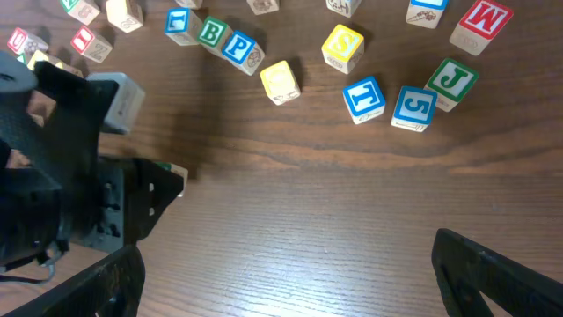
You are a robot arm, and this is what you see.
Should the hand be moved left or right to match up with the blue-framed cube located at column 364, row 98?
Going by the photo, right.
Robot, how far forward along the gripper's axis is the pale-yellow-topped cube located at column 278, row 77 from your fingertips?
About 21.9 centimeters, forward only.
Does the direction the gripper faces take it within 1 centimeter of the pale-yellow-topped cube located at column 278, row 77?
No
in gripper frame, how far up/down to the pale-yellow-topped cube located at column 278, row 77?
Move the gripper 2.5 centimeters up.
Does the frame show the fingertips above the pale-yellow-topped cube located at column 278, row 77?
No.
